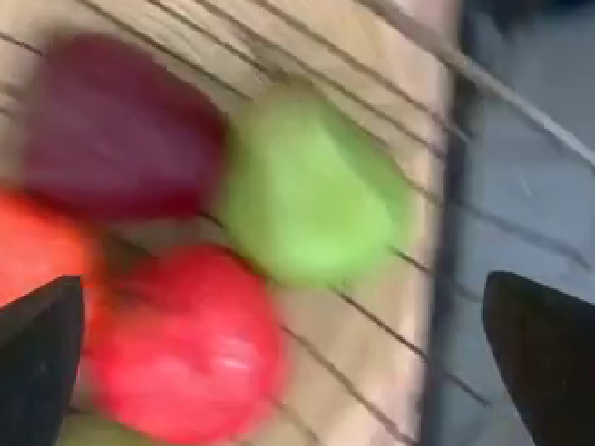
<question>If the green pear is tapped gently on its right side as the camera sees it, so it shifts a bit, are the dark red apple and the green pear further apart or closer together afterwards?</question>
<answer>closer together</answer>
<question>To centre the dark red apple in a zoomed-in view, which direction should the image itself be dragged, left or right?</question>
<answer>right</answer>
